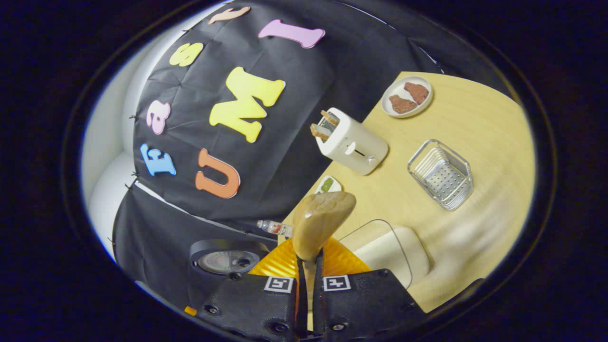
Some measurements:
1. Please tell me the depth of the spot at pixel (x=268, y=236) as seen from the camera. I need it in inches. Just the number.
41.2
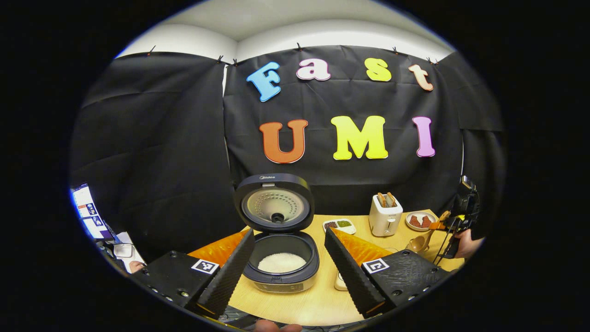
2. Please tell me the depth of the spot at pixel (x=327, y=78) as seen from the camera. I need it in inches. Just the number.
29.2
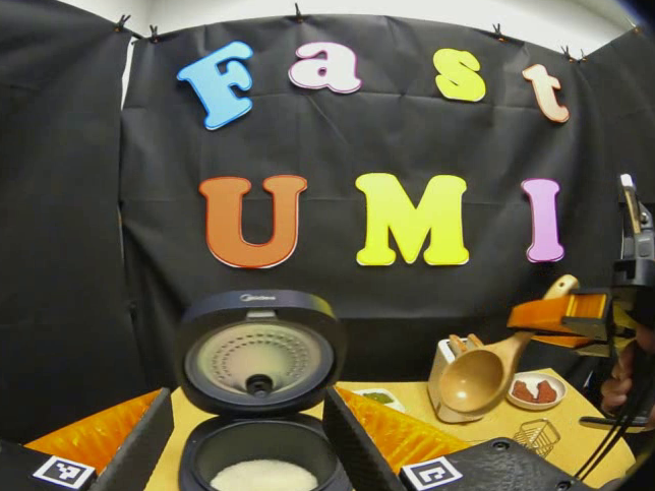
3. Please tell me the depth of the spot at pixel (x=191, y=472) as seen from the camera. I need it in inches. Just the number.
10.8
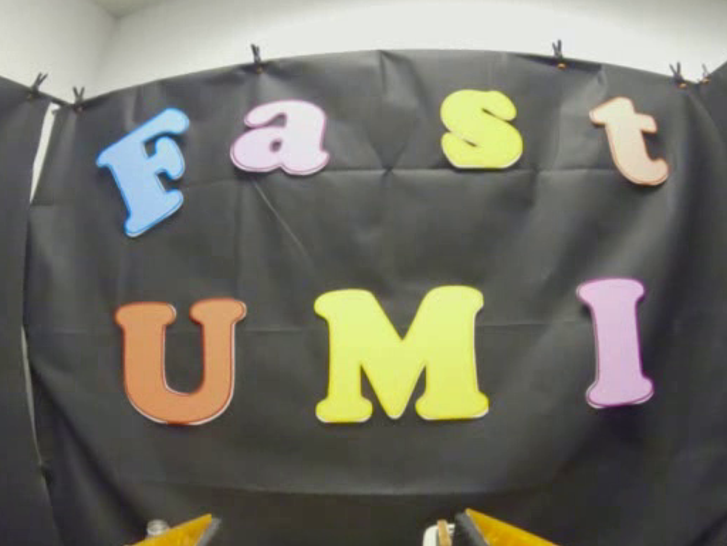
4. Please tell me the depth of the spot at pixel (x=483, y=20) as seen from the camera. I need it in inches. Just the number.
48.6
